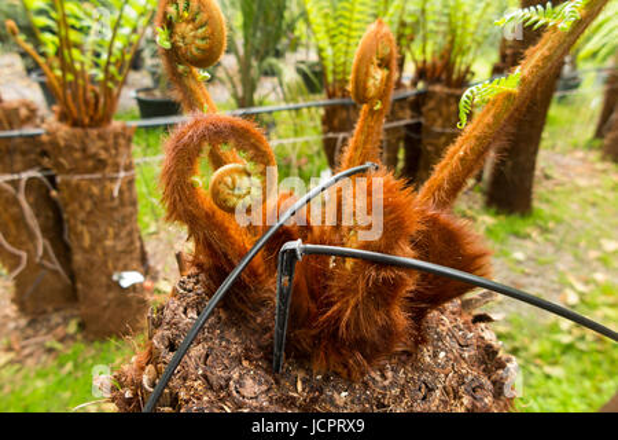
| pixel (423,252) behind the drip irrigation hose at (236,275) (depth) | 7.8 centimeters |
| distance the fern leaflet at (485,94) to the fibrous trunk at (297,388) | 24.0 centimeters |
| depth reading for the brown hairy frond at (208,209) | 32.8 centimeters |
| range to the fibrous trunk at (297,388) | 34.3 centimeters |
